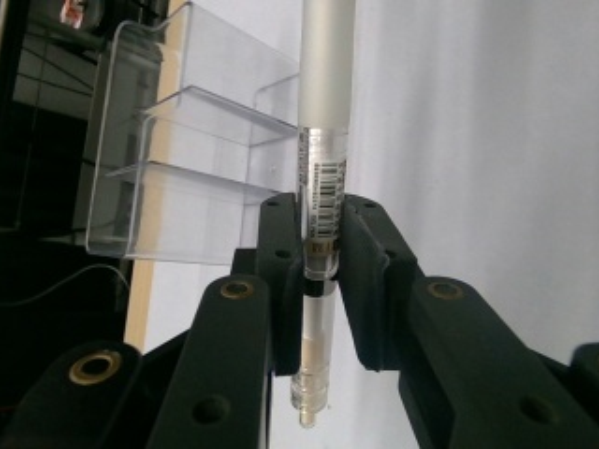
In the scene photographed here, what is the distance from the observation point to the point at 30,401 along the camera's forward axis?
5.3 cm

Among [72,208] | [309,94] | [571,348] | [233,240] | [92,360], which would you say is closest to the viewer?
[92,360]

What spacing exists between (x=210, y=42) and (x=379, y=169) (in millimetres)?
105

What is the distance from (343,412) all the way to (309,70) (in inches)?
6.74

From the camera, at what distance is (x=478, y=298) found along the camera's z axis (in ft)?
0.24

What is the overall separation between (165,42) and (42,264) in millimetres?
1432

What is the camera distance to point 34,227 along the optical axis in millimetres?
1368

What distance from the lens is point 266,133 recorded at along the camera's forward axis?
8.89 inches

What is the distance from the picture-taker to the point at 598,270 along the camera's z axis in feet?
0.45

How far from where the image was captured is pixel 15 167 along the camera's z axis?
4.402 feet

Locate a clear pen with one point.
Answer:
[322, 141]

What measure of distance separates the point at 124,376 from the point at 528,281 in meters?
0.14

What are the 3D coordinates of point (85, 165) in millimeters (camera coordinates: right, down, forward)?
(-820, -226, 1520)

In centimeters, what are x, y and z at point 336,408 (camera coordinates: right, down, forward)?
(1.8, 9.3, 20.5)

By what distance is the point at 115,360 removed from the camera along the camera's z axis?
0.202 feet

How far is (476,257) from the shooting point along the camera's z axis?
167 millimetres

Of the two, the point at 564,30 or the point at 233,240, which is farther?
the point at 233,240

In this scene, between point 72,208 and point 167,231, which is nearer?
point 167,231
